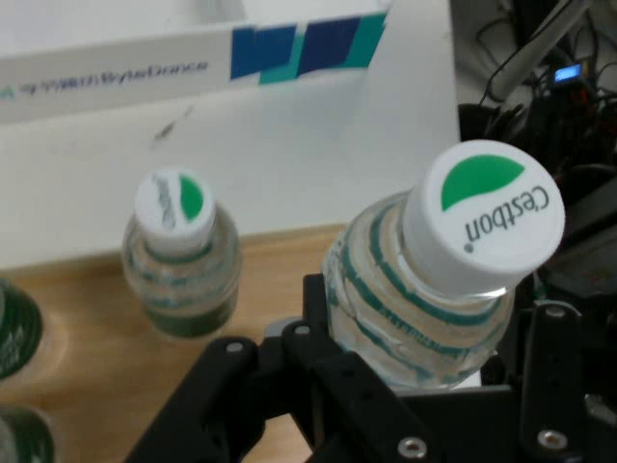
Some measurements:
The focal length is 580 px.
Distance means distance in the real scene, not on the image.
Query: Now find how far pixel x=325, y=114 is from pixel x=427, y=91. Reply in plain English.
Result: About 9.9cm, straight-line.
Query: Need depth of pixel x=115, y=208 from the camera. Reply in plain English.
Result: Somewhere near 44.4cm.
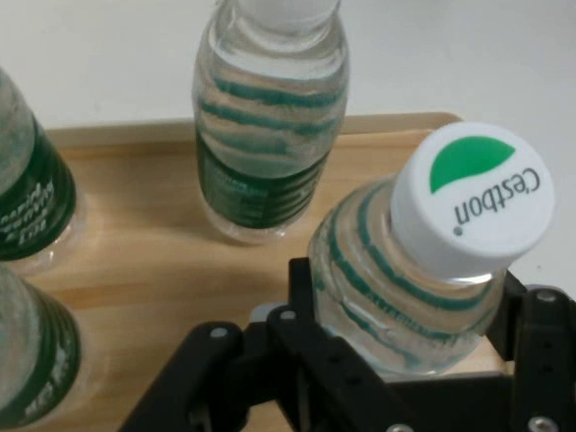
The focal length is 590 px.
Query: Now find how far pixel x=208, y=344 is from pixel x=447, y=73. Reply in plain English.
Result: About 33.0cm, straight-line.
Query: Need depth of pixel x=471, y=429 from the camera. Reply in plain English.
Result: Somewhere near 10.4cm.
